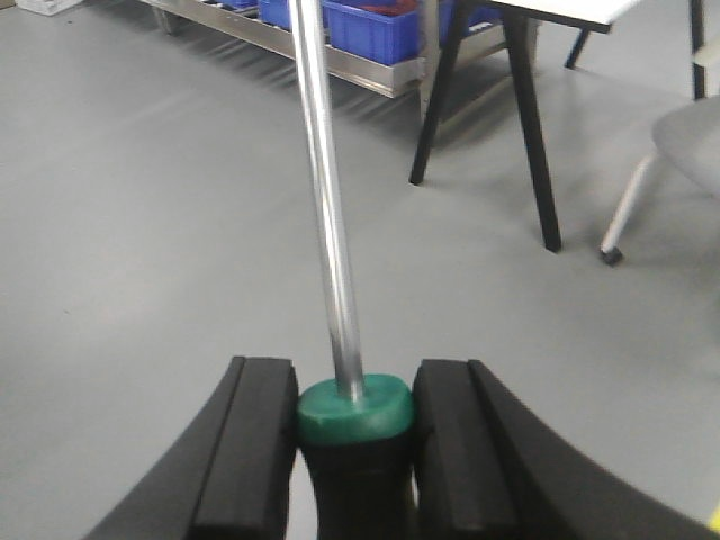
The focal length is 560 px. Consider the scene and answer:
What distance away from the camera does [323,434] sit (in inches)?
3.98

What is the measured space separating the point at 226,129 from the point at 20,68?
1581 mm

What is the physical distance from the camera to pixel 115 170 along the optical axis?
2252 mm

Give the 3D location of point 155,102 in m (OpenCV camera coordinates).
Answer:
(-0.956, -0.698, 2.637)

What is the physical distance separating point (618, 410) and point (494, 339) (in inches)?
12.73

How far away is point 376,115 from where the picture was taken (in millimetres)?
2333

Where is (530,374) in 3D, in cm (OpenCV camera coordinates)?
(41.9, 30.2, 136.5)

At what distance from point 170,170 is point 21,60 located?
1715 millimetres

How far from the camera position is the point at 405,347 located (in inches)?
57.67

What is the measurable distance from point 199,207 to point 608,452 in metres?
1.49

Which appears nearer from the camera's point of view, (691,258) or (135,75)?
(691,258)

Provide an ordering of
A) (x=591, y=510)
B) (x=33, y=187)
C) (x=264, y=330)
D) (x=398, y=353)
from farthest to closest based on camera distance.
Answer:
(x=33, y=187) → (x=264, y=330) → (x=398, y=353) → (x=591, y=510)

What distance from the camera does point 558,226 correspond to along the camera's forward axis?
162.5 cm

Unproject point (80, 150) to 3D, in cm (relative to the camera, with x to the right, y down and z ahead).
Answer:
(-119.0, -43.1, 239.8)

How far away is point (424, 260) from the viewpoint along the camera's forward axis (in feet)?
5.54

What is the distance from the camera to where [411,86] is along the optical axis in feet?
6.35

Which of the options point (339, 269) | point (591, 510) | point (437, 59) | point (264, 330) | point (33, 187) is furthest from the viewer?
point (33, 187)

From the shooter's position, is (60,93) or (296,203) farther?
(60,93)

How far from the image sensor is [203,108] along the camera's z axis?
254.9cm

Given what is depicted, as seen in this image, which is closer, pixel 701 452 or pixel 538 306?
pixel 701 452

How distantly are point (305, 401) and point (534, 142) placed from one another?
1.49m

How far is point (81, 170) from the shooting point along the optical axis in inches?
89.75

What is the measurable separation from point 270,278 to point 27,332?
0.73 metres
